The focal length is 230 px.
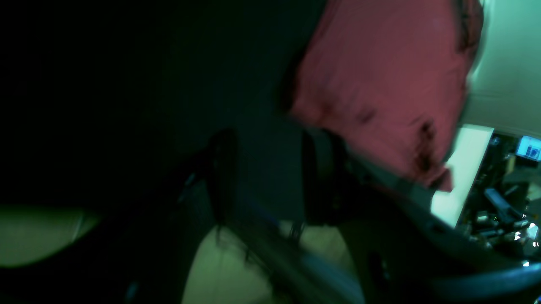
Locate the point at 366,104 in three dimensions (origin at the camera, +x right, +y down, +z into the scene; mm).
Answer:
(127, -70, 318)

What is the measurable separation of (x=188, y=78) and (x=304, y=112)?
12.6 centimetres

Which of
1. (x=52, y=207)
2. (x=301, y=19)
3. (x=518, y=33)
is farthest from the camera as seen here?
(x=518, y=33)

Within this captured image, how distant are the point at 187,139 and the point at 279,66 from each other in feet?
0.34

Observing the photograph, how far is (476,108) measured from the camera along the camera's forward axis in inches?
28.25

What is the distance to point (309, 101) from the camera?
0.24m

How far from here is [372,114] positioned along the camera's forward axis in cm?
33.5

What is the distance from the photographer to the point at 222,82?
6.77 inches

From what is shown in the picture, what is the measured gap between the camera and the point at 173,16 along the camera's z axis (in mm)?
140

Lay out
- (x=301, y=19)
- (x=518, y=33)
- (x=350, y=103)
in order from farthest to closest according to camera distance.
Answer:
(x=518, y=33) → (x=350, y=103) → (x=301, y=19)

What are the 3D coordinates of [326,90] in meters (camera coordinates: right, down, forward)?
(0.057, -0.071, 0.258)

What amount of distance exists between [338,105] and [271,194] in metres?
0.13

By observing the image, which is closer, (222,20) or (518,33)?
(222,20)

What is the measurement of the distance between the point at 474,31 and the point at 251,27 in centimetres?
61.5

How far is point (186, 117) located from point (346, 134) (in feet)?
0.71

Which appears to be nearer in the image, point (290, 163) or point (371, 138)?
point (290, 163)

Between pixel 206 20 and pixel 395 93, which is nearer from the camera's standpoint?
pixel 206 20

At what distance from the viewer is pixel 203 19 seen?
0.15 meters

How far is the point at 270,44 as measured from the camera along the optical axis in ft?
0.64

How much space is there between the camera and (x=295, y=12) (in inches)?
8.04

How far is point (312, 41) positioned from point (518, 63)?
834mm

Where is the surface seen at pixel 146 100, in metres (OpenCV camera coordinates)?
(-0.080, -0.034, 0.141)

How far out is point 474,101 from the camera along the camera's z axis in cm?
72.5
